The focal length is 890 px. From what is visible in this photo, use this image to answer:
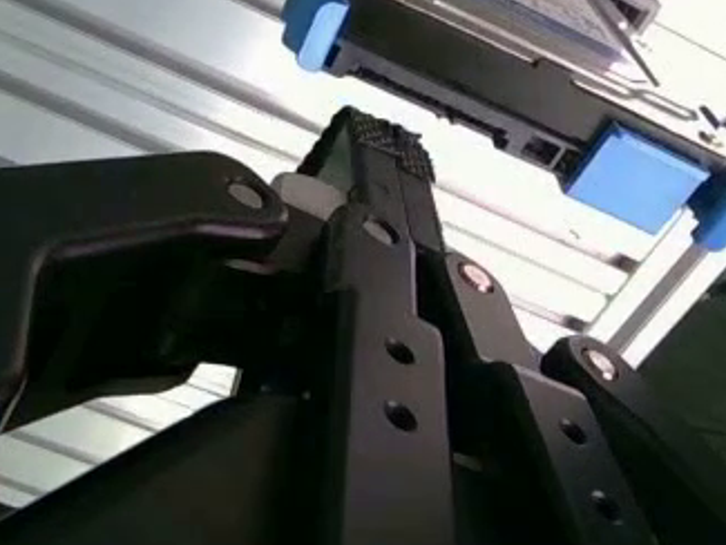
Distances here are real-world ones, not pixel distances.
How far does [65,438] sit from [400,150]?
14.88 inches

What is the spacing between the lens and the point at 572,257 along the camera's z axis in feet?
1.362

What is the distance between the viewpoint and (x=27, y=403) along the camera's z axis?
9.3 centimetres

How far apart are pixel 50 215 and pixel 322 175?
2.96 inches

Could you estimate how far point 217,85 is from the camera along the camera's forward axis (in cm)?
36.3

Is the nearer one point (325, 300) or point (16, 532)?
point (16, 532)

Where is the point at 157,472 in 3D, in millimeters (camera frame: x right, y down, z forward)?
(-17, 17, 75)

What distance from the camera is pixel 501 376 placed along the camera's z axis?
0.103 m

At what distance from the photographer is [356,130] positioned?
15.9 centimetres

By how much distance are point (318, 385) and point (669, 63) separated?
1.025 feet

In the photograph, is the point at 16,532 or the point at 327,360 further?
the point at 327,360

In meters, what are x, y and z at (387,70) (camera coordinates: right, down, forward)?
(0.005, -0.045, 0.195)

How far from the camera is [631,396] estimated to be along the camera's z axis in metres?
0.114

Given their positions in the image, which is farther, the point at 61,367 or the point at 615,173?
the point at 615,173

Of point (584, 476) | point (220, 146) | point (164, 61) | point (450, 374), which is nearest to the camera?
point (584, 476)

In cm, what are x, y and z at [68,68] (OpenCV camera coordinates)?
(-12.2, -8.5, 35.7)

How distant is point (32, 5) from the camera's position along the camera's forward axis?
0.341 metres

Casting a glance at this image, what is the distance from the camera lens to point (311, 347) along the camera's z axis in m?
0.101

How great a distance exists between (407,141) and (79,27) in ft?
0.759

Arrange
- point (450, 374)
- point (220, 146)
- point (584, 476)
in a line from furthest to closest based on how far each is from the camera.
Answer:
point (220, 146) → point (450, 374) → point (584, 476)

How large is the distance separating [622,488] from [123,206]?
6.0 centimetres

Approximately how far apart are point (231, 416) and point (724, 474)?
0.202 ft

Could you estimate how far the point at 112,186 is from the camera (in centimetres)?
9.8
